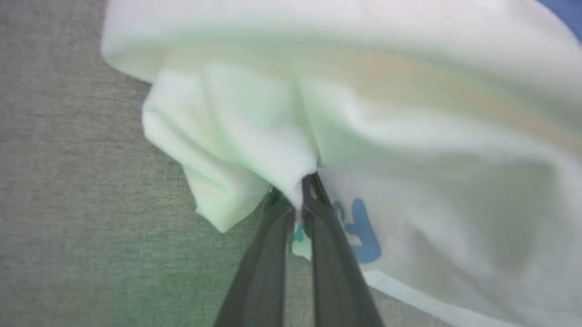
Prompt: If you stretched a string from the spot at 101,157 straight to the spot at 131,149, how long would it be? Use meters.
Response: Estimated: 0.012 m.

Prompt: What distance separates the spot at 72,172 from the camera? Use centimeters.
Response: 8.6 cm, roughly.

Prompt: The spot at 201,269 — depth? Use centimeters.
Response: Roughly 9.5 cm from the viewpoint.

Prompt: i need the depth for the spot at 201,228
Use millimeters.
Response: Somewhere near 96 mm.

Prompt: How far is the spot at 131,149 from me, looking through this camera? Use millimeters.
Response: 91 mm, roughly.

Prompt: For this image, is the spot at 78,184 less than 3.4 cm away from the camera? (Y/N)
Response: N

